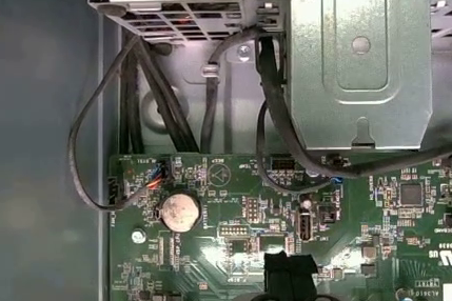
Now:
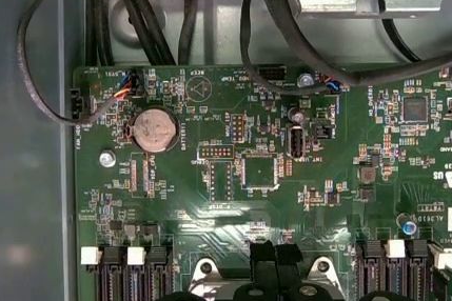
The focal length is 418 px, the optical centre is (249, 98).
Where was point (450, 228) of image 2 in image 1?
out of view
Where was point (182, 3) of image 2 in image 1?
[204, 95]
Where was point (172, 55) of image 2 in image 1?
[195, 142]
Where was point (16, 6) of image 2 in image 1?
[68, 118]
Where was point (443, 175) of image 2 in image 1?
[437, 254]
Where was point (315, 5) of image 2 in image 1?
[317, 147]
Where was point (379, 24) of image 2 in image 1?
hidden
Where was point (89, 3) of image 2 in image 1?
[123, 95]
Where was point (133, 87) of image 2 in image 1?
[163, 178]
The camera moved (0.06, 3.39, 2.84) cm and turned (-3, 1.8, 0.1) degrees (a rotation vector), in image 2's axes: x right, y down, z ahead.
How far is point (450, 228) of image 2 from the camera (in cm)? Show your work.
Same point in image 1: out of view, so can't triangulate
Depth ≈ 19.8 cm
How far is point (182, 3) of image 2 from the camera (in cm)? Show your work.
Same point in image 1: (204, 95)
Lens distortion: small
Corrected for the turn = (204, 95) rotated by (3, -1.8, -0.1) degrees = (191, 73)
Disparity in y = 73 − 3 = 70 px
Pixels from centre = 73 − 98 = -25 px
Depth = (focal length × move down − pixels from centre × move ahead) ÷ disparity = (418 × 3.39 − (-25) × 2.84) ÷ 70 = (1417.02 − (-71)) ÷ 70 = 1488.02 ÷ 70 = 21.3 cm
